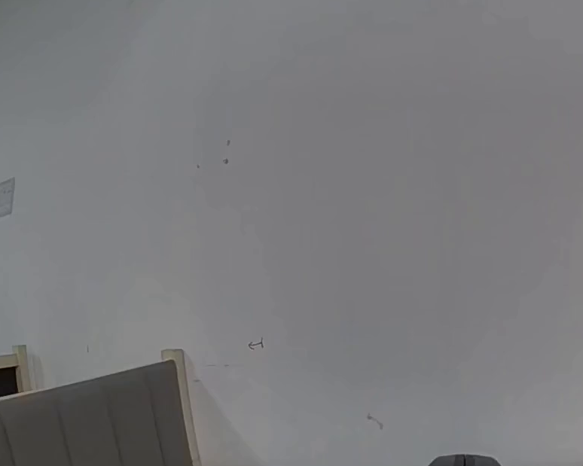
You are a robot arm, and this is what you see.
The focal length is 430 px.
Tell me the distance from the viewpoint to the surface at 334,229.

It's roughly 118 cm from the lens.

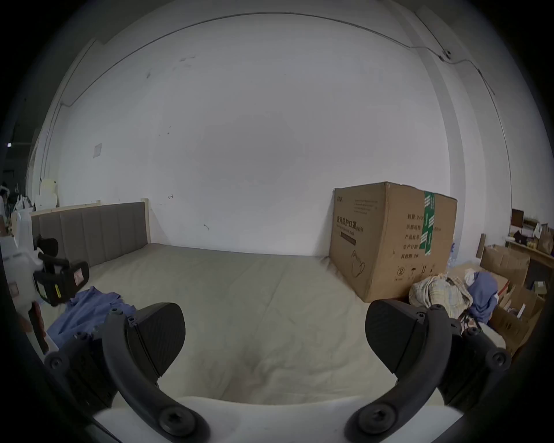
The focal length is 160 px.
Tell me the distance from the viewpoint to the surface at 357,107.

It's roughly 100 cm from the lens.

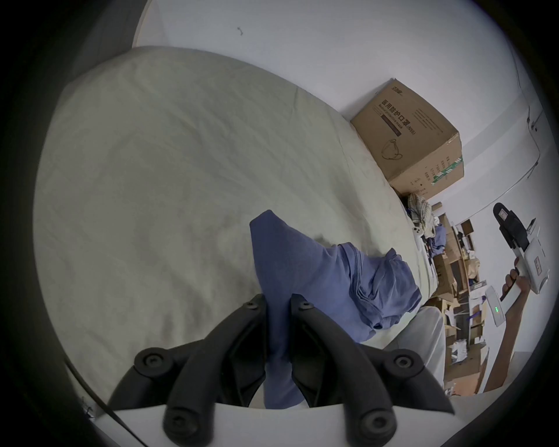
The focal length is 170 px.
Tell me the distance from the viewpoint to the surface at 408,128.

It's roughly 61 cm from the lens.

